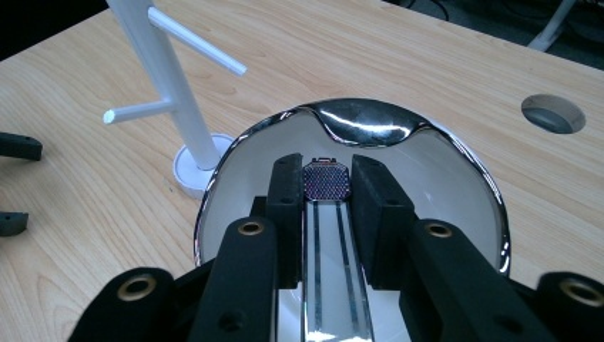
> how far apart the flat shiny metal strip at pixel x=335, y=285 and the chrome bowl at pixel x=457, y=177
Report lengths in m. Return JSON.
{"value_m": 0.089}
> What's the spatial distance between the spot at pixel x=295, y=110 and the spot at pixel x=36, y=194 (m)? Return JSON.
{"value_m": 0.261}
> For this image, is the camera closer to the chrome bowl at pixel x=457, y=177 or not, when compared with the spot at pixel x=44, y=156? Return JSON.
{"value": true}
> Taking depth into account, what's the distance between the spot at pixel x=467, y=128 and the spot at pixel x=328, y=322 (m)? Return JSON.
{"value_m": 0.256}
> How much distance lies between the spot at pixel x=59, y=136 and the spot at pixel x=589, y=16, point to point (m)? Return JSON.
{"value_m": 2.108}
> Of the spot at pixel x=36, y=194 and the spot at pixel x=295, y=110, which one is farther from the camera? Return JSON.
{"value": "spot at pixel x=36, y=194"}
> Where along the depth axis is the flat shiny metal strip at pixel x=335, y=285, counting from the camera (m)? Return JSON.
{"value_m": 0.075}
